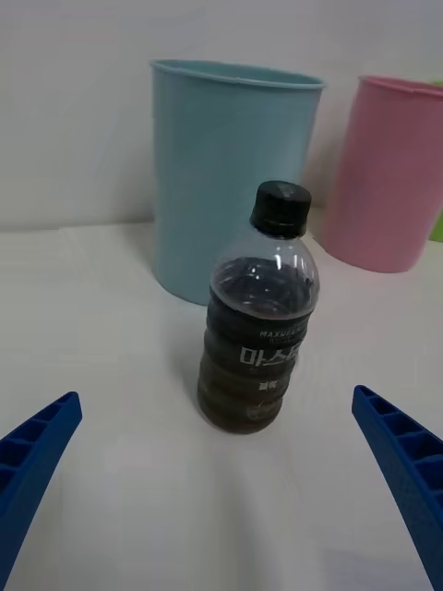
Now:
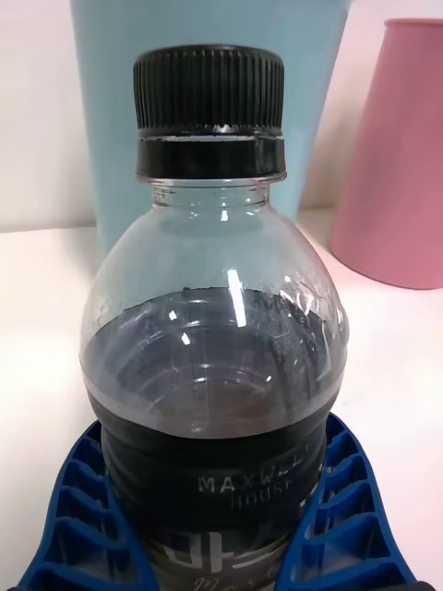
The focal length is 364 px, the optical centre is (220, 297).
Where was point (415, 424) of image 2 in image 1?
[363, 350]
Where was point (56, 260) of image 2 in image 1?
[117, 247]
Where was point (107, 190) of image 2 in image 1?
[171, 201]
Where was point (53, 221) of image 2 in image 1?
[109, 218]
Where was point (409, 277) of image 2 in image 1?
[375, 263]
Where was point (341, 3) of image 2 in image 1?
[314, 100]
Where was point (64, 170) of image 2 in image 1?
[121, 180]
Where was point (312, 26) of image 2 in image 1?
[298, 114]
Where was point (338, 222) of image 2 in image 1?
[325, 221]
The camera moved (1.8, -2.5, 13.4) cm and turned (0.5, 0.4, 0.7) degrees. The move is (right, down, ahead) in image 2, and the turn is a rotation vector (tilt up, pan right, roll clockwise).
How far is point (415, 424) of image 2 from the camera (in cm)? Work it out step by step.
In image 1: (363, 350)
Lens distortion: small
Corrected for the turn = (363, 350) rotated by (-0.5, -0.4, -0.7) degrees = (361, 351)
Parallax in y = 351 - 424 = -73 px
Pixels from centre = 351 - 297 = 54 px
Depth = (focal length * move down - pixels from centre * move ahead) / parallax = (364 * (-2.5) - 54 * 13.4) / (-73) = (-910 - 723.6) / (-73) = -1633.6 / (-73) = 22.4 cm
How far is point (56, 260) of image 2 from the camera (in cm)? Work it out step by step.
In image 1: (117, 247)
Lens distortion: small
Corrected for the turn = (117, 247) rotated by (-0.5, -0.4, -0.7) degrees = (114, 251)
Parallax in x = 114 - 56 = 58 px
Pixels from centre = 114 - 220 = -106 px
Depth = (focal length * move right - pixels from centre * move ahead) / parallax = (364 * 1.8 - (-106) * 13.4) / 58 = (655.2 - (-1420.4)) / 58 = 2075.6 / 58 = 35.8 cm
